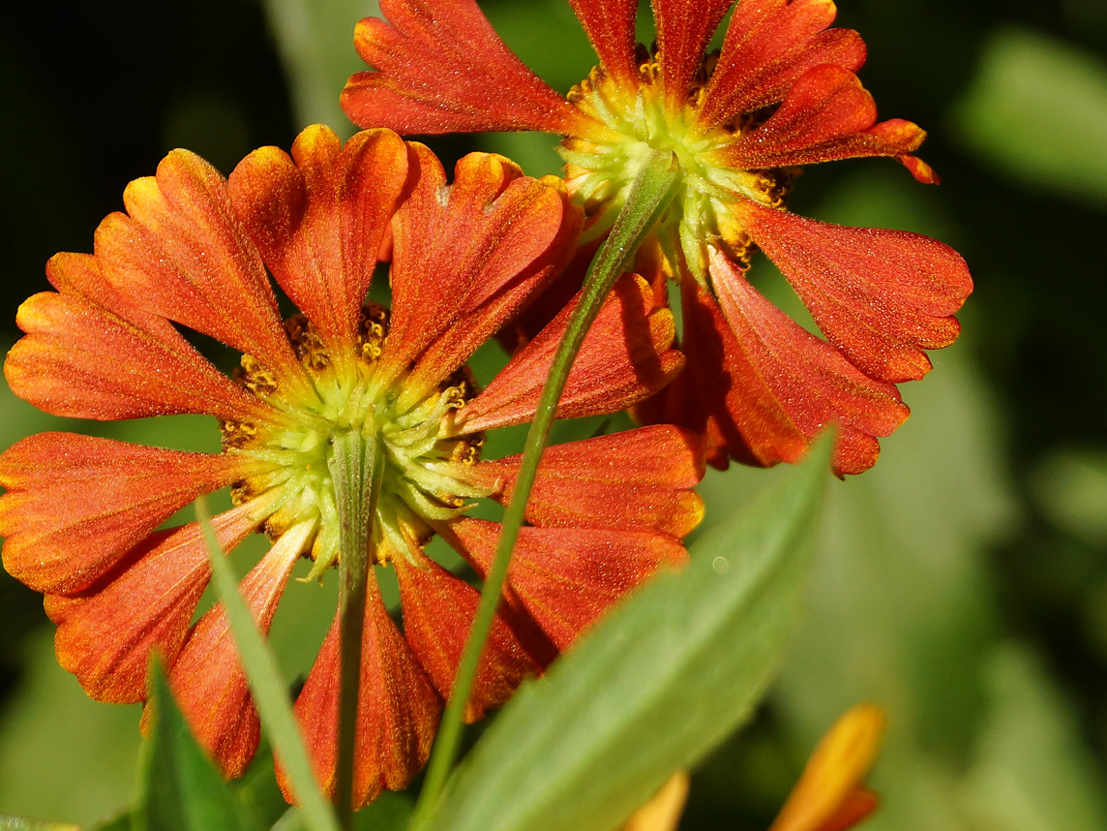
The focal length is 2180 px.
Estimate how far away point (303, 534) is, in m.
0.17
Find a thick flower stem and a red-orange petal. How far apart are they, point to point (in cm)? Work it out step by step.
Thick flower stem: pixel (564, 358), depth ≈ 14.0 cm
Red-orange petal: pixel (92, 503), depth ≈ 15.5 cm
Difference across the image ≈ 3.5 cm
Depth difference = 15.5 − 14.0 = 1.5 cm
Straight-line distance = √(difference across the image² + depth difference²) = √(3.5² + 1.5²) = 3.8 cm
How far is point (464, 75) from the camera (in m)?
0.16
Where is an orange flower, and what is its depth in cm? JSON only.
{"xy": [314, 398], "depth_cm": 16.5}
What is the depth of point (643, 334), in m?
0.15
